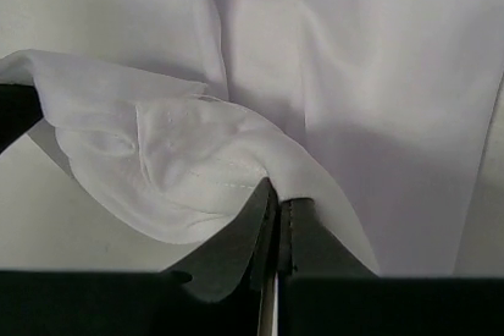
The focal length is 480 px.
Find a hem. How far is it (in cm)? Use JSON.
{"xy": [171, 158], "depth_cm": 19.4}
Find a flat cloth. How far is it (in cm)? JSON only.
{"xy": [402, 18], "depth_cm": 21.2}
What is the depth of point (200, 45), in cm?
26.2
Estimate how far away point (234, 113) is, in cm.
19.7
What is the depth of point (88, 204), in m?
0.366
